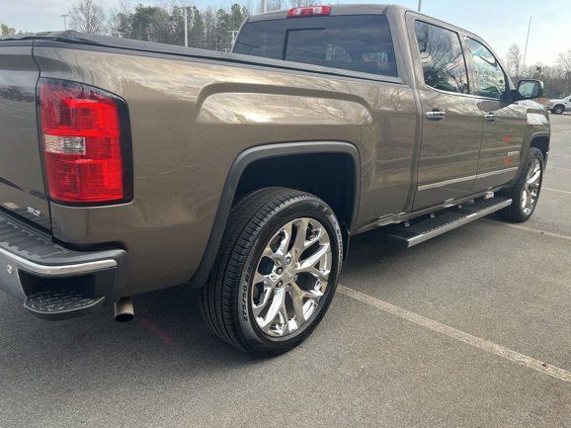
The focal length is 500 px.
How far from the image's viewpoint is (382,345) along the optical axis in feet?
9.58

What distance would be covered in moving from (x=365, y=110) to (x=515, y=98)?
2.62 m

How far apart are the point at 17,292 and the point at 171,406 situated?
845mm

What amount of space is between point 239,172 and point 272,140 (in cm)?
25

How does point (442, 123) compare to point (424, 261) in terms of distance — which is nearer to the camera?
point (442, 123)

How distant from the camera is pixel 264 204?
2519mm

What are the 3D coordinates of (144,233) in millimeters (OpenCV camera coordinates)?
(-583, 82, 2094)

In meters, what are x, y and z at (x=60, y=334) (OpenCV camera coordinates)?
(-1.28, 0.68, 2.88)

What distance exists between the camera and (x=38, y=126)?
198 cm

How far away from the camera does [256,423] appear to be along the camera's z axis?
2.23 m

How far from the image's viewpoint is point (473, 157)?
14.1 ft

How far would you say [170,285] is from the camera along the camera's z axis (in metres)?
2.35

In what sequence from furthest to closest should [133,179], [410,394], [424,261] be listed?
[424,261] > [410,394] > [133,179]

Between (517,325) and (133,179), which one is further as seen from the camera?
(517,325)

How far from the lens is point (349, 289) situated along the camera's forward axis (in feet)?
12.2

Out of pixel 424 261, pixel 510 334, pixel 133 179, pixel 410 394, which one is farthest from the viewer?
pixel 424 261

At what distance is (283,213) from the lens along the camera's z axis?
2541 mm

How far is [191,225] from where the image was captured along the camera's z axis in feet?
7.31

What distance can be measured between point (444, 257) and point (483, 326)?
1.38m

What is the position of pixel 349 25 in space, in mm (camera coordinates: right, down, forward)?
(474, -1403, 3736)

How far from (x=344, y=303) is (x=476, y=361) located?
95 centimetres

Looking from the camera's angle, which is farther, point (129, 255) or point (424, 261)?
point (424, 261)

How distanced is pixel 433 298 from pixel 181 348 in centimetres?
185
